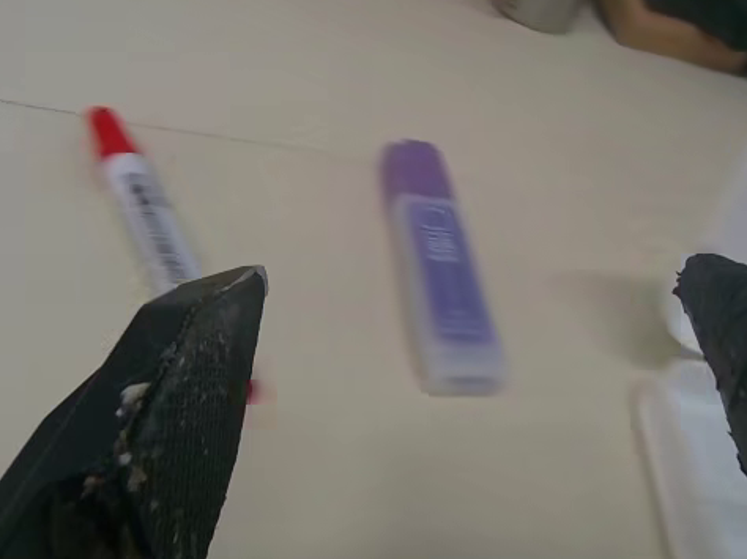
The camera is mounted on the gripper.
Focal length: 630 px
In this image, is the purple marker at column 442, row 263 narrower than 4 cm? Yes
Say how far the purple marker at column 442, row 263 is from the red marker at column 145, row 214. Use a full sentence. The vector from the purple marker at column 442, row 263 to the red marker at column 145, row 214 has a length of 9.9 cm.
What is the distance between the camera and the red marker at column 145, row 214? Use a full sentence. The camera sees the red marker at column 145, row 214 at a depth of 20.3 cm.
Say the depth of the purple marker at column 442, row 263. Use a full sentence. The estimated depth of the purple marker at column 442, row 263 from the camera is 21.6 cm.
